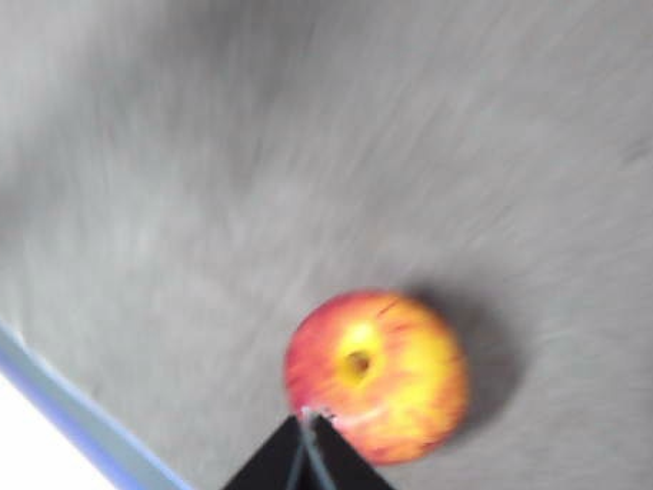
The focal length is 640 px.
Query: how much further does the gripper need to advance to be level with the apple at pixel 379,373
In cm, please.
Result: 11.3
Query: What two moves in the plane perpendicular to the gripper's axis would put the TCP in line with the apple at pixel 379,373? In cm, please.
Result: right 2.8, down 4.5
